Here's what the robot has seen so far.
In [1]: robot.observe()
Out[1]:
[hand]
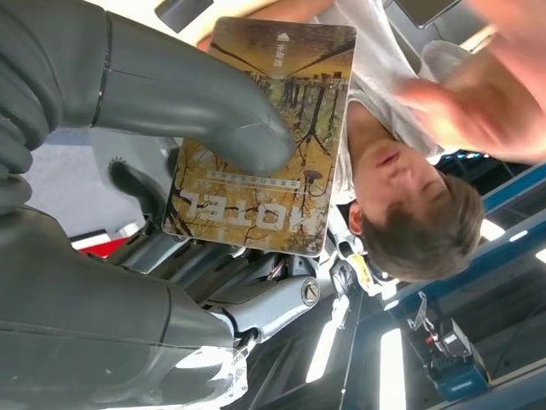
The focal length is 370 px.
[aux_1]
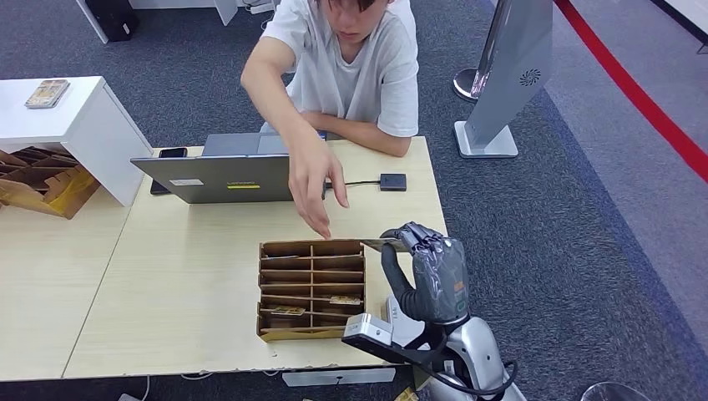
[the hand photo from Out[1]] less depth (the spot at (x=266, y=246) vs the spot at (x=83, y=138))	spot at (x=266, y=246)
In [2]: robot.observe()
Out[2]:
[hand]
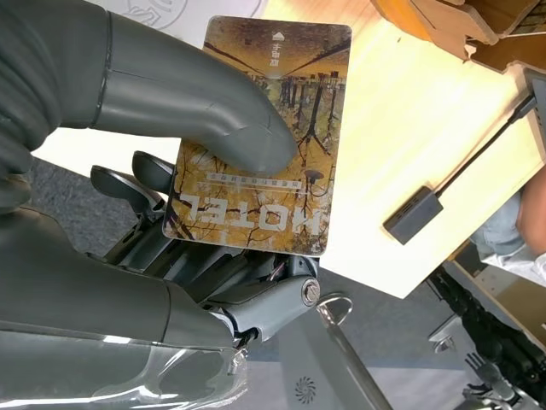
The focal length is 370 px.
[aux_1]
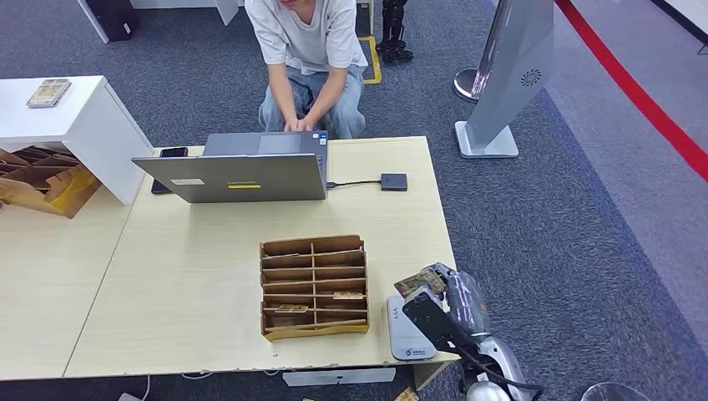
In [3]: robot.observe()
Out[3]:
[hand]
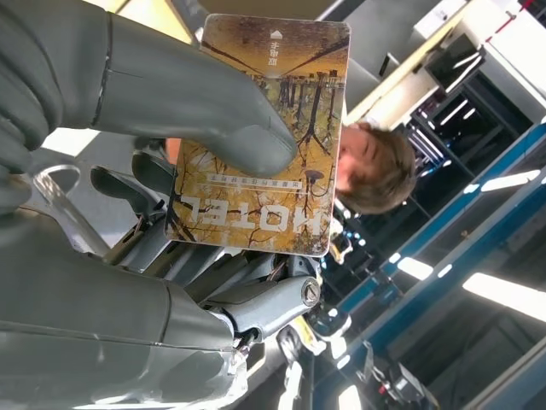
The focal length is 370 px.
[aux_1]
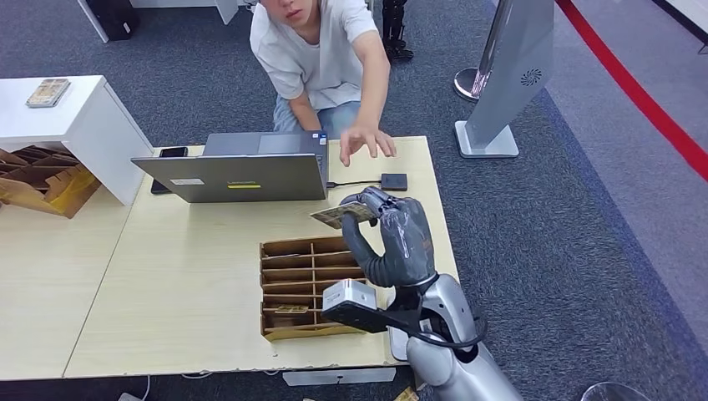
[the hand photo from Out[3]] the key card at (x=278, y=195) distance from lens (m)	0.120
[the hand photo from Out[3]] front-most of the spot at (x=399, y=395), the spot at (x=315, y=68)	spot at (x=315, y=68)
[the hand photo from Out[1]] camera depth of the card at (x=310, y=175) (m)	0.120
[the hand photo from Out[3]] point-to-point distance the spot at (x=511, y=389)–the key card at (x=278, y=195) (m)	2.343
